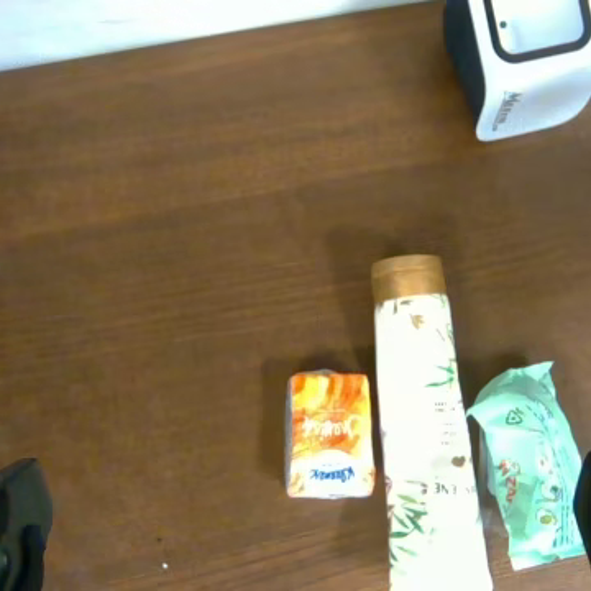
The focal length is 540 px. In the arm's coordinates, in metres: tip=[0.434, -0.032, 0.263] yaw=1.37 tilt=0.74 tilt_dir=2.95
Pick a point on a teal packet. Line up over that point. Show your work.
Teal packet: pixel (529, 465)
Going straight down, the gripper lands at: (315, 464)
Error right in the picture ≈ 0.126 m
Error up in the picture ≈ 0.000 m
Picture right, in the arm's axes = (cos(yaw), sin(yaw)) = (cos(1.37), sin(1.37)) = (0.199, 0.980)
Picture up, in the arm's axes = (-sin(yaw), cos(yaw)) = (-0.980, 0.199)
Move = error right × picture right + error up × picture up = 0.126 × (0.199, 0.980) + 0.000 × (-0.980, 0.199) = (0.025, 0.123) m
Goal = tip + move = (0.434, -0.032) + (0.025, 0.123) = (0.459, 0.091) m
Length of the move = √(0.025² + 0.123²) = 0.126 m
Lined up before the move (within 0.02 m)? 0.126 ≥ 0.02, so no
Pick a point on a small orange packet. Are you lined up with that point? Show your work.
Small orange packet: pixel (332, 470)
Going straight down, the gripper lands at: (315, 464)
Error right in the picture ≈ 0.011 m
Error up in the picture ≈ -0.004 m
Picture right, in the arm's axes = (cos(yaw), sin(yaw)) = (cos(1.37), sin(1.37)) = (0.199, 0.980)
Picture up, in the arm's axes = (-sin(yaw), cos(yaw)) = (-0.980, 0.199)
Move = error right × picture right + error up × picture up = 0.011 × (0.199, 0.980) + (-0.004) × (-0.980, 0.199) = (0.006, 0.010) m
Goal = tip + move = (0.434, -0.032) + (0.006, 0.010) = (0.440, -0.022) m
Length of the move = √(0.006² + 0.010²) = 0.012 m
Lined up (within 0.02 m)? 0.012 < 0.02, so yes
